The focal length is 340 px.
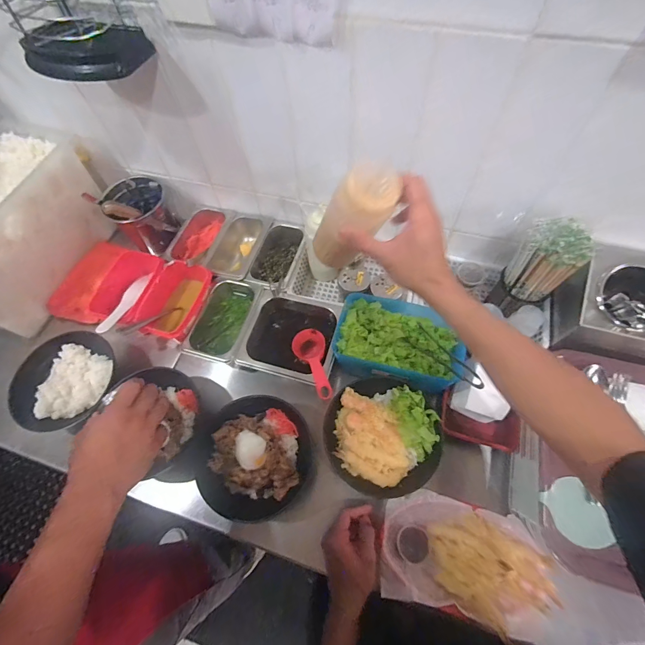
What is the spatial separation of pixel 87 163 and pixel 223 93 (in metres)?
0.45

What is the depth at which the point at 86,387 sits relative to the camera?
0.64 m

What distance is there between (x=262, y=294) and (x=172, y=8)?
0.43 m

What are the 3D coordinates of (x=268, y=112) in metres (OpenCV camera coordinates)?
(-0.088, -0.343, 0.562)

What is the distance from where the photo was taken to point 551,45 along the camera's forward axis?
376mm

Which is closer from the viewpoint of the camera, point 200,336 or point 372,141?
point 372,141

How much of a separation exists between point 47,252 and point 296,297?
531 millimetres

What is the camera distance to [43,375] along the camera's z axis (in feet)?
2.11

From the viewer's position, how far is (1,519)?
132.7 centimetres

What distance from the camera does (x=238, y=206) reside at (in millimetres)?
786

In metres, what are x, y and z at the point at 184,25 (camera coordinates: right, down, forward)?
(-0.192, -0.413, 0.479)

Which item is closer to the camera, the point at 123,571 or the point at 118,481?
the point at 118,481

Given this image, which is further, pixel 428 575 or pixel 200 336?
pixel 200 336

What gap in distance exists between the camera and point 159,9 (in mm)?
472

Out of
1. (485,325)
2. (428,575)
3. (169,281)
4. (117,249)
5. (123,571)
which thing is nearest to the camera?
(485,325)

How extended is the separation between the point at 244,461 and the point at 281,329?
0.876ft

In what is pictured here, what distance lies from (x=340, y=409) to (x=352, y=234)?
1.045ft

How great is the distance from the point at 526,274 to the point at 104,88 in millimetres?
802

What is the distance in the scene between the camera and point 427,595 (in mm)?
494

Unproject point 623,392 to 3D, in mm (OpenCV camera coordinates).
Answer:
(452, 105, 517)

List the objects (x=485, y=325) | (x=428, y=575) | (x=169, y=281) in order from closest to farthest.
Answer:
(x=485, y=325), (x=428, y=575), (x=169, y=281)

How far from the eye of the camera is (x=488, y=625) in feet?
1.49

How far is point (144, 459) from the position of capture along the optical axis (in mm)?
424
